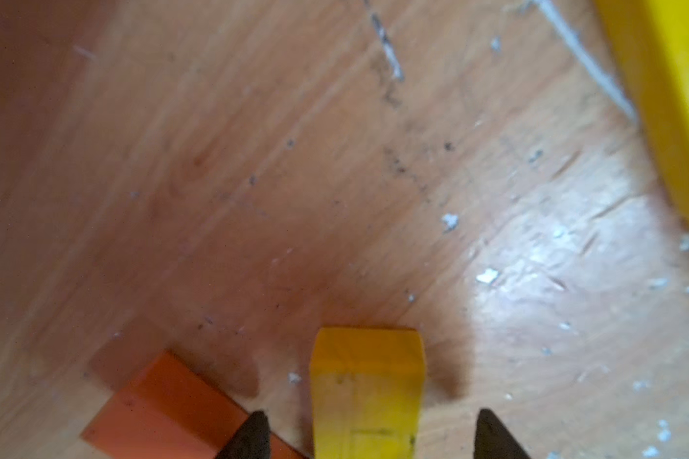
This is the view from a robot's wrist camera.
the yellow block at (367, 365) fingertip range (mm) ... 27
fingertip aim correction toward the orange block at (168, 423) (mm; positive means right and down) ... -56, -6
